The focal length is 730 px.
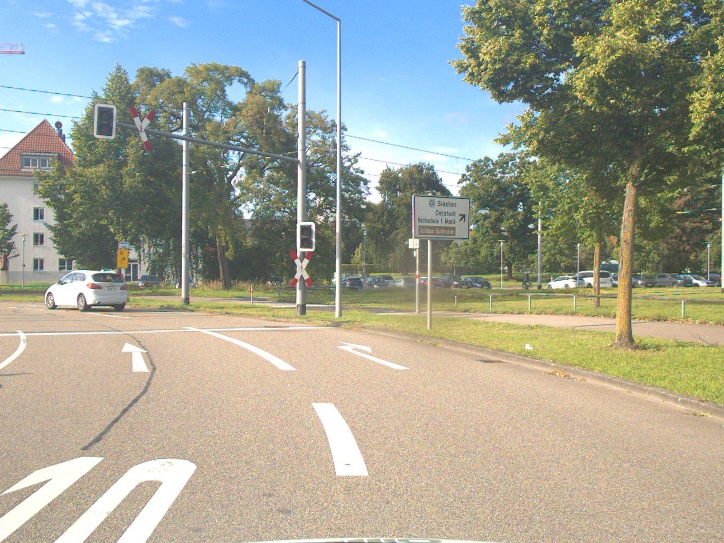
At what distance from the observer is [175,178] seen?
3937 centimetres

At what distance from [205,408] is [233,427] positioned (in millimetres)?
1213

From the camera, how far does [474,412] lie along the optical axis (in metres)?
8.13

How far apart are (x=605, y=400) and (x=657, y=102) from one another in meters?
9.06

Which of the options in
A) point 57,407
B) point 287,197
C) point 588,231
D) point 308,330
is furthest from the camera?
point 287,197

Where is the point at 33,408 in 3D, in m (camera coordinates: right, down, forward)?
(-3.57, 1.42, 7.87)

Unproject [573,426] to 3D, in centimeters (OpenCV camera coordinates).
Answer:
(215, 150, 748)

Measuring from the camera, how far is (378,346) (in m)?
15.6

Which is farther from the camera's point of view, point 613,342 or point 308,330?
point 308,330

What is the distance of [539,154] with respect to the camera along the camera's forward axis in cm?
1652

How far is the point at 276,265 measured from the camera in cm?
5458

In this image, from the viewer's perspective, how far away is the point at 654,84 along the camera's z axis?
536 inches

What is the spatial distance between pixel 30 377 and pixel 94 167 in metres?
28.7

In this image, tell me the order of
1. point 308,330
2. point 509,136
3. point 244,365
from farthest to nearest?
point 308,330 > point 509,136 > point 244,365

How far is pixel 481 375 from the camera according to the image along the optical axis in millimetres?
11298

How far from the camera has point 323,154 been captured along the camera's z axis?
55046 mm

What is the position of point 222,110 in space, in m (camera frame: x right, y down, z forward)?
(-8.45, -9.30, 43.93)

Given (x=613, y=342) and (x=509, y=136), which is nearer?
(x=613, y=342)

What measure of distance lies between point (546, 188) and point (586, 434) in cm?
2197

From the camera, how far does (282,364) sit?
478 inches

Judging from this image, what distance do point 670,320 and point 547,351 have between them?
10077mm

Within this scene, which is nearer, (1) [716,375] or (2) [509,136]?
(1) [716,375]

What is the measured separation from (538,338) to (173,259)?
42019 millimetres
